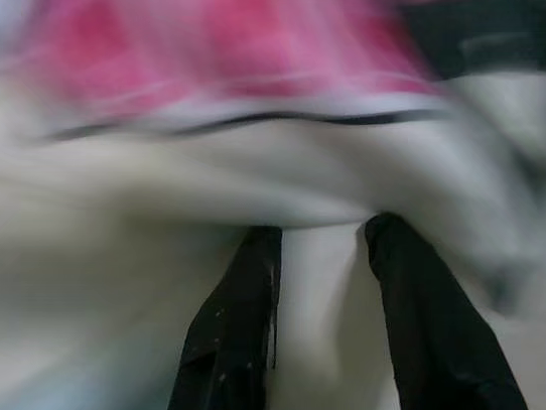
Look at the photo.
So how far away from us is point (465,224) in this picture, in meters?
Approx. 0.090 m.
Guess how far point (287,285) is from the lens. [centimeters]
Approx. 10.1 cm.
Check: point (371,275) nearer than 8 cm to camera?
No.
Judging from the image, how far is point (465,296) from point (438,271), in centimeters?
Approx. 0.6 cm.
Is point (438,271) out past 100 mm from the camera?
No.
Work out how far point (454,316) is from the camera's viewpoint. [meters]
Approx. 0.070 m.
